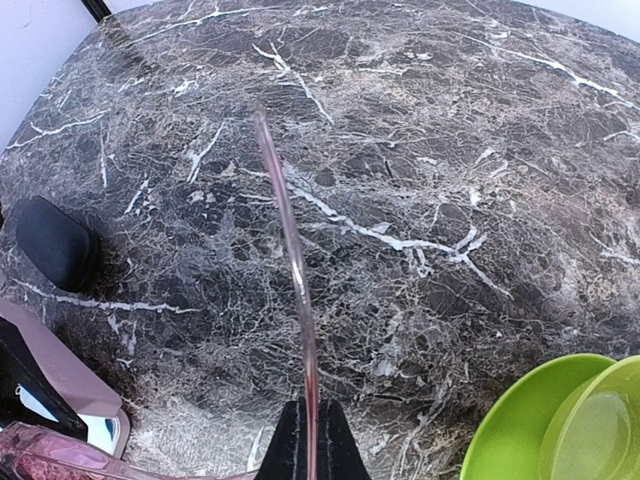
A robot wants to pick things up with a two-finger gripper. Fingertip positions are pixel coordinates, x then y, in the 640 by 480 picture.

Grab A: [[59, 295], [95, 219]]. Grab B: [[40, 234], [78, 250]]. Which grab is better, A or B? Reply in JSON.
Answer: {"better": "A", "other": "too_narrow"}

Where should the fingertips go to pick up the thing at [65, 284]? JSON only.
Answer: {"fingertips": [[43, 279], [80, 210]]}

